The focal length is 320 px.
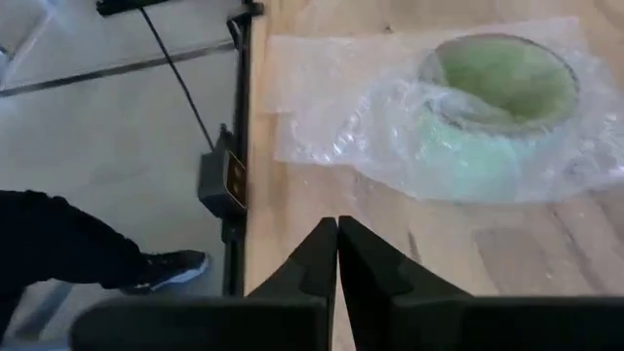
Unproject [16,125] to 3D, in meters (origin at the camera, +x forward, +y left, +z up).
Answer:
(1.802, 1.682, 0.291)

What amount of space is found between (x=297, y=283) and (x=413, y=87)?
6.28 inches

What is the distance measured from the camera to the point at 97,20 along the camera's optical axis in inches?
91.05

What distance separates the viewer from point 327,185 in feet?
0.977

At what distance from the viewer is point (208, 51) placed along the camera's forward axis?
183.6cm

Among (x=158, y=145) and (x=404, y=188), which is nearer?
(x=404, y=188)

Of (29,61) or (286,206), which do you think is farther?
(29,61)

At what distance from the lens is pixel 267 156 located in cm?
33.0

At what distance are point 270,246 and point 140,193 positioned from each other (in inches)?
50.59

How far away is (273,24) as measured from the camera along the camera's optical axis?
1.520ft

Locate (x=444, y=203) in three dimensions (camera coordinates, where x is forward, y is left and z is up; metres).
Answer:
(0.267, -0.114, -0.023)

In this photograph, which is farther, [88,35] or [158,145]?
[88,35]

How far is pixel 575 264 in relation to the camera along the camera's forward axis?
0.224 metres

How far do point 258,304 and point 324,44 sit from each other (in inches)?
16.61

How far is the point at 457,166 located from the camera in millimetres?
201

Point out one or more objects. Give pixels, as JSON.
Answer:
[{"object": "wrapped mug", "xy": [497, 107]}]

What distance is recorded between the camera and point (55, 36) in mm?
2304

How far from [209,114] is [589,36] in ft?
4.765
